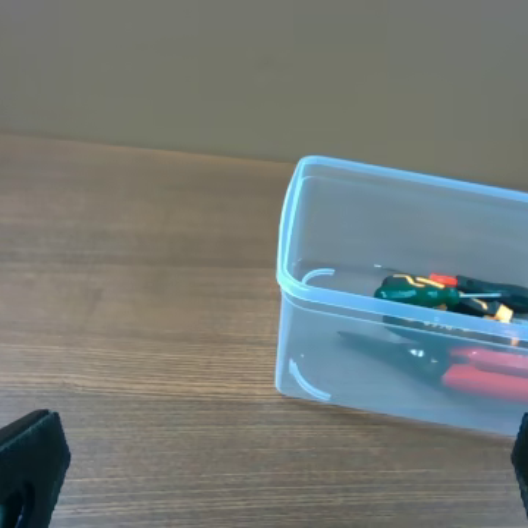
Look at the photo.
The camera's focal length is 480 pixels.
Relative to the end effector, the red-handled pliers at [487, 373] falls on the right.
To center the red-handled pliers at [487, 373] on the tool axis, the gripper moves 0.11 metres to the right and 0.10 metres down.
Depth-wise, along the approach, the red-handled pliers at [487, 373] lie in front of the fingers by 0.15 metres.
